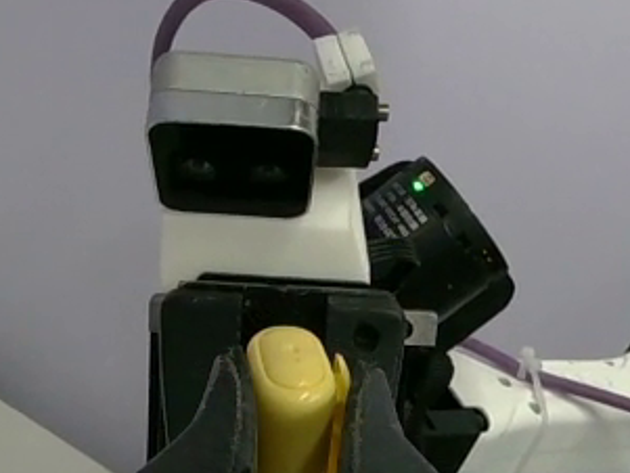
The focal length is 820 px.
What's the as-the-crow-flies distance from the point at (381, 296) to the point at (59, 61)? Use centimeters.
59.3 cm.
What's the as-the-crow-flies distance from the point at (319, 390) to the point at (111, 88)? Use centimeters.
65.4 cm.
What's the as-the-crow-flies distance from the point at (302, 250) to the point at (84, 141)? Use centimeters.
56.9 cm.
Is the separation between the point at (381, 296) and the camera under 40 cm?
Yes.
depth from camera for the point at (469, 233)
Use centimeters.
29.9 cm.
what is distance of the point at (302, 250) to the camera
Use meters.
0.234 m.
